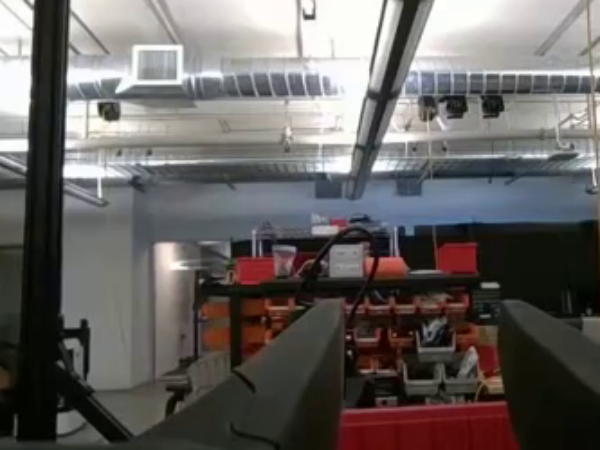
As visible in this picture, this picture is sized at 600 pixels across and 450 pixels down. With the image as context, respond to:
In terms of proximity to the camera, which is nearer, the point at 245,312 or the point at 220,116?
the point at 245,312

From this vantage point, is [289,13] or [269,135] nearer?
[289,13]

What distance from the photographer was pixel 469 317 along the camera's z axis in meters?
2.288

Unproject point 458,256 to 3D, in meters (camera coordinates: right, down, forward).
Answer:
(0.634, 0.125, 2.267)

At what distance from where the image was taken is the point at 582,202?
4.970 meters

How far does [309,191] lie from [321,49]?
1810mm

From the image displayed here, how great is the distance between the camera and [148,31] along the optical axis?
376.1cm

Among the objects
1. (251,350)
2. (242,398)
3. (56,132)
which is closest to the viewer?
(242,398)

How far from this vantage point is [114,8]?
11.566 feet

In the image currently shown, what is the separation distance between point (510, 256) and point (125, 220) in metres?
3.488

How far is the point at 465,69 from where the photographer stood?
3.717 meters

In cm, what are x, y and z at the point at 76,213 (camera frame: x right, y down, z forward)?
(-206.3, -11.1, 567.8)

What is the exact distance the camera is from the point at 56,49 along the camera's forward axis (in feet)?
2.498

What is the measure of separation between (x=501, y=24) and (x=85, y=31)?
258.5cm

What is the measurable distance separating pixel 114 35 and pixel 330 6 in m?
1.403

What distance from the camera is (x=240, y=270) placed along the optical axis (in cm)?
275.2

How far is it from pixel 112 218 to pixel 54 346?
5087 millimetres

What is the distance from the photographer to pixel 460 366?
2.197 metres

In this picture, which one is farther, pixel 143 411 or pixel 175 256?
pixel 175 256

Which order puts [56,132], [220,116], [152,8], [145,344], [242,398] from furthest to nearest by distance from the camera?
[145,344] > [220,116] > [152,8] > [56,132] > [242,398]

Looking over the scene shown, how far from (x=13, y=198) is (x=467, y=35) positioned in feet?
14.275

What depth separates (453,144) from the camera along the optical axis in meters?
4.716

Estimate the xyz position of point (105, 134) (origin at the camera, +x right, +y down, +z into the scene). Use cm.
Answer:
(-150.9, -71.6, 474.7)
